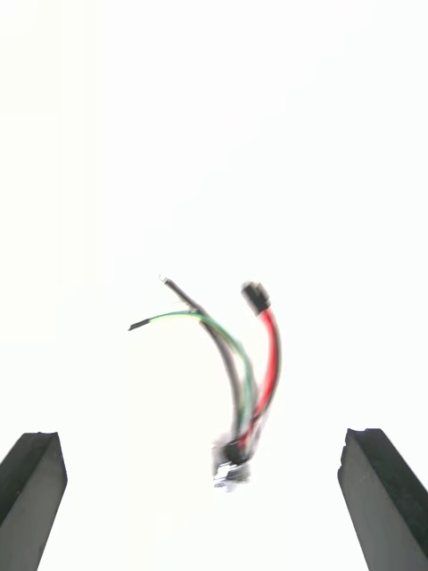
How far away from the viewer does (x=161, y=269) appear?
1.001 ft

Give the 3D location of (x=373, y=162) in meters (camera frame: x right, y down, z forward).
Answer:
(0.144, -0.108, 0.309)

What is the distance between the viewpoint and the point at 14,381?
0.987ft

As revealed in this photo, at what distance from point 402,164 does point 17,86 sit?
13.81 inches

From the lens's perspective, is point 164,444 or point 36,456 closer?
point 36,456

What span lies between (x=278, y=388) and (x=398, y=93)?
28.4 centimetres

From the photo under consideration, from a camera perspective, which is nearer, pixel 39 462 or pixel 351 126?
pixel 39 462

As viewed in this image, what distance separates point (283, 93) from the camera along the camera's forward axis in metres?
0.31

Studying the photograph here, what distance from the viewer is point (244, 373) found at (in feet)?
0.99

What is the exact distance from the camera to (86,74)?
12.21 inches

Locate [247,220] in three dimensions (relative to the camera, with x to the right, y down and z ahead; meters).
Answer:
(0.032, -0.056, 0.307)

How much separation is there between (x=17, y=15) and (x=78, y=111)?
0.338ft

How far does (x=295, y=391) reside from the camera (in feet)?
0.99

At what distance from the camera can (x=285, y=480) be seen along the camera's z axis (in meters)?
0.30

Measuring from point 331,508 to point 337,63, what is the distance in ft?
1.28

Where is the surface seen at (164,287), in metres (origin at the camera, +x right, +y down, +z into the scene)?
(-0.040, 0.003, 0.305)

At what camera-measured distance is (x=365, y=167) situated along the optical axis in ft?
1.01

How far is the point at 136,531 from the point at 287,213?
303 mm

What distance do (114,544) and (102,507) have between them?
33 mm

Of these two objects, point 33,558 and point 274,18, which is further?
point 274,18

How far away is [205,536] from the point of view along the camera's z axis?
0.969 ft
